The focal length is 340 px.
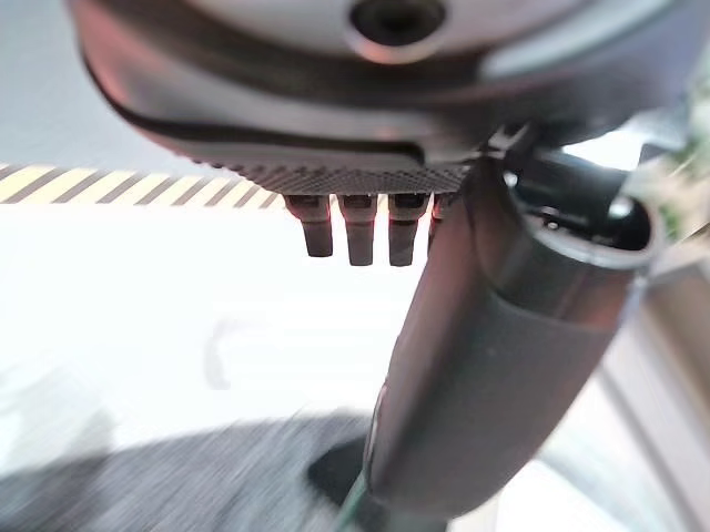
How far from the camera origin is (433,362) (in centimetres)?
6.7

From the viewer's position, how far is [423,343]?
7.0cm

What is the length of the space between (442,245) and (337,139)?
29 mm

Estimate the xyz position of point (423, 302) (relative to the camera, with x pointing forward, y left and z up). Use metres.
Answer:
(0.074, -0.011, -0.005)

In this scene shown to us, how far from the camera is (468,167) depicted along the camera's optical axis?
0.065m

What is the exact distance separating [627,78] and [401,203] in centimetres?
10.0

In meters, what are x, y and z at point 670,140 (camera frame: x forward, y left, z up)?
(0.064, -0.058, 0.027)

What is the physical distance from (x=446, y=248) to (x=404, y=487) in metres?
0.072

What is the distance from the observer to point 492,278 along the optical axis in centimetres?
5.4

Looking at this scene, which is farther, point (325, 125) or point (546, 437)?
point (546, 437)

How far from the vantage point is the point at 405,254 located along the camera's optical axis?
0.178 metres

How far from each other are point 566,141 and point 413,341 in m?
0.047

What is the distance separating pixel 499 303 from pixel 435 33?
3.9 centimetres

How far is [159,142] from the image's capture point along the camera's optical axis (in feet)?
0.205

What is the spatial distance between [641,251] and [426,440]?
5.8 cm

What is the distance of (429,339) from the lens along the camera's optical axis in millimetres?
68

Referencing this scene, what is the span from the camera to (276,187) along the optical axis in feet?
0.296

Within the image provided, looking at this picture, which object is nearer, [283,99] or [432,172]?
[283,99]

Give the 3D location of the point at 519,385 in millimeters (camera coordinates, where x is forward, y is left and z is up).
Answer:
(62, -27, -19)

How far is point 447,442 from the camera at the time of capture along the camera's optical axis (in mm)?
78

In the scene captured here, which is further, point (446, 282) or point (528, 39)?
point (446, 282)
